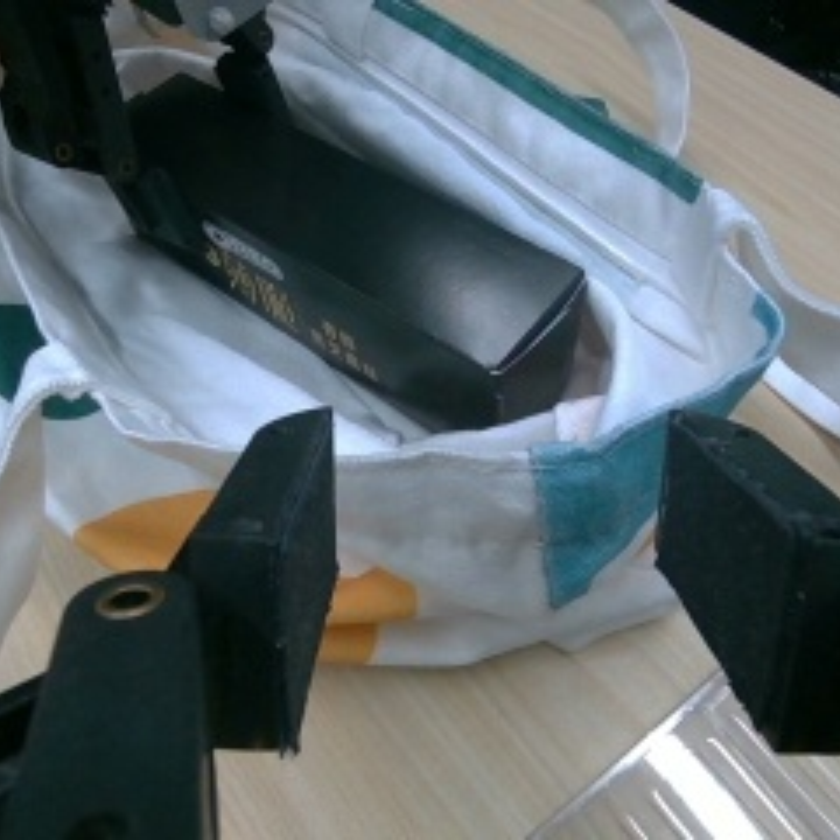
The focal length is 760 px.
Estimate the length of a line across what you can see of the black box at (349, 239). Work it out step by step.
Real size ≈ 6.3 cm
Endpoints: (299, 338), (384, 174)
Size in the image = √((384 - 299)² + (338 - 174)²) = 185 px
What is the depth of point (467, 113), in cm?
26.4
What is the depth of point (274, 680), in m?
0.07
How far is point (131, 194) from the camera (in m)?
0.25
